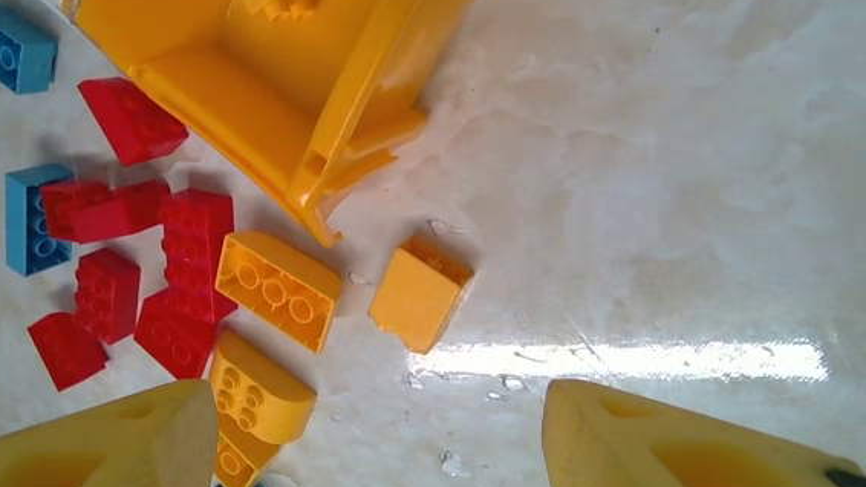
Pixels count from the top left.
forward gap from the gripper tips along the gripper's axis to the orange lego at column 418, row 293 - 13.4 centimeters
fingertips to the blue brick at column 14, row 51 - 33.5 centimeters
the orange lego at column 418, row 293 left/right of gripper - right
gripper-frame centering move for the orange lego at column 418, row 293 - right 1.7 centimeters, down 7.7 centimeters
